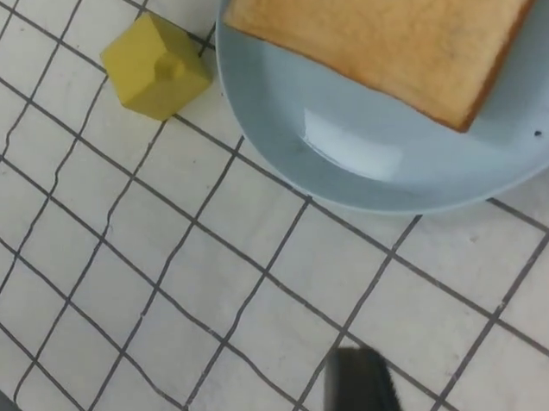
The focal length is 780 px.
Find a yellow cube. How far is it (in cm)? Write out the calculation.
Position in the image: (159, 75)
Endpoints: (125, 32), (183, 106)
Span in pixels = √((183 - 125)² + (106 - 32)²) = 94 px
Actual span ≈ 4.6 cm
Depth = focal length · actual span / span in pixels = 780 · 4.6 / 94 = 38.2 cm
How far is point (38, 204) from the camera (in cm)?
45.2
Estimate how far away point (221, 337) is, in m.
0.374
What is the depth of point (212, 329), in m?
0.377
